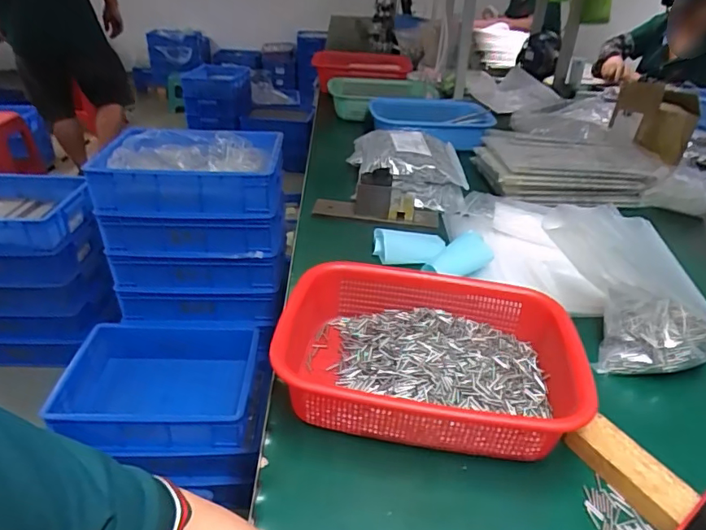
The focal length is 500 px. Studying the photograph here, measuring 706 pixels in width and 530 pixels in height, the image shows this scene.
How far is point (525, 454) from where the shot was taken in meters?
0.435

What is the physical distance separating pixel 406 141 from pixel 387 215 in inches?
7.43

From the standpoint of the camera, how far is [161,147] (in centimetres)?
125.8

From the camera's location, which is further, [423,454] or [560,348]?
[560,348]

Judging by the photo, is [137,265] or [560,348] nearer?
[560,348]

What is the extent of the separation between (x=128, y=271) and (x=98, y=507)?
1008 mm

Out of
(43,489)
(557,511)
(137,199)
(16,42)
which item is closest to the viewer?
(43,489)

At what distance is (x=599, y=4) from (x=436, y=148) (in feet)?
2.446

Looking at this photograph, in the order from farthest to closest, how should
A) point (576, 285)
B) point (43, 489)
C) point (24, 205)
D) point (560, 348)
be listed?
point (24, 205)
point (576, 285)
point (560, 348)
point (43, 489)

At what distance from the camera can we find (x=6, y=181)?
58.74 inches

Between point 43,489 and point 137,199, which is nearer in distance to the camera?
point 43,489

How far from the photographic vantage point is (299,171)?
2.664 metres

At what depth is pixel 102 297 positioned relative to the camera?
4.834 feet

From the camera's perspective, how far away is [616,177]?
92.5 cm

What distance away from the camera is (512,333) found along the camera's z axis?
0.575 metres

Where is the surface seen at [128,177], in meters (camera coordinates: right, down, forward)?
(-0.473, -0.184, 1.049)

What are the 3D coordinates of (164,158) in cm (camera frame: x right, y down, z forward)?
(-47.3, -26.9, 124.9)

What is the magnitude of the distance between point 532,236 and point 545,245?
2.3 centimetres

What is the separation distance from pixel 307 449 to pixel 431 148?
683 millimetres

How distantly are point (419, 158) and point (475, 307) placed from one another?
40.8 centimetres

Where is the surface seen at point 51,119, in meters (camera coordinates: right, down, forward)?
(-1.480, -0.713, 2.442)

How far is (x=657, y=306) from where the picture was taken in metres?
0.553

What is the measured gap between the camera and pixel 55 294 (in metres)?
1.352
